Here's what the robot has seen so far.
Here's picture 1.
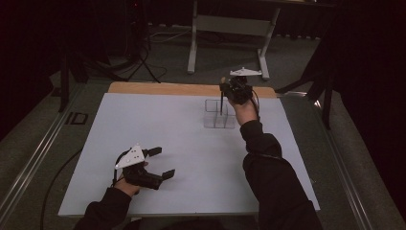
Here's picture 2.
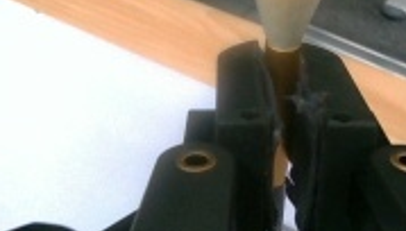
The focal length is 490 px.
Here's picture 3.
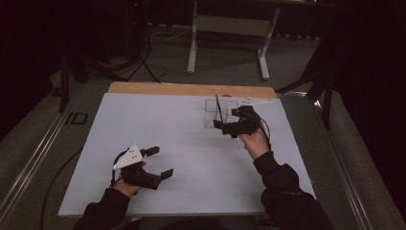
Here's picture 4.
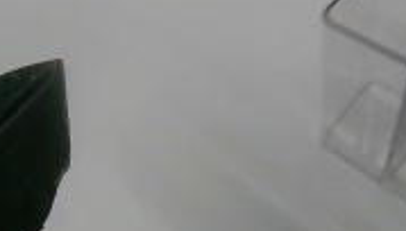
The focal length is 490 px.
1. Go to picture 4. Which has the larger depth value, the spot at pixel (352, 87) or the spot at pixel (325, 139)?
The spot at pixel (325, 139)
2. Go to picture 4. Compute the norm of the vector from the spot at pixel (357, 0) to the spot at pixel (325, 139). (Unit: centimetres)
Around 9.0 cm
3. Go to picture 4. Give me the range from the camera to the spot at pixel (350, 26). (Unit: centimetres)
Around 21.4 cm
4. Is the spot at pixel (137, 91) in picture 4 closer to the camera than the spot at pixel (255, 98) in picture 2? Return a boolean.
False
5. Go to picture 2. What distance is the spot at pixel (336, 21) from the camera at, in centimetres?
Around 134.8 cm
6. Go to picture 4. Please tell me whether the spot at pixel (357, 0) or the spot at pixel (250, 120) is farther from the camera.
The spot at pixel (250, 120)
